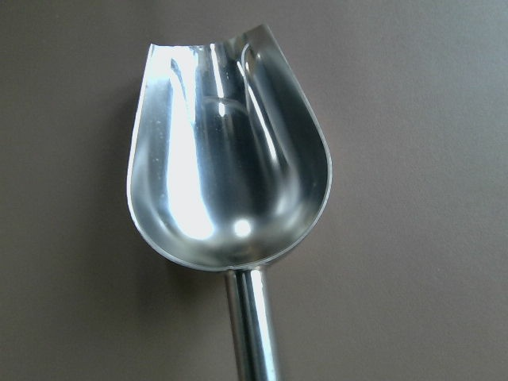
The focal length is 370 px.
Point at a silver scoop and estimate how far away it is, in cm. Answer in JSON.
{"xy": [230, 175], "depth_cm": 19.2}
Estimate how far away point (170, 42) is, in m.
0.232
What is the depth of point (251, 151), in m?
0.195
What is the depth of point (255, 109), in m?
0.199
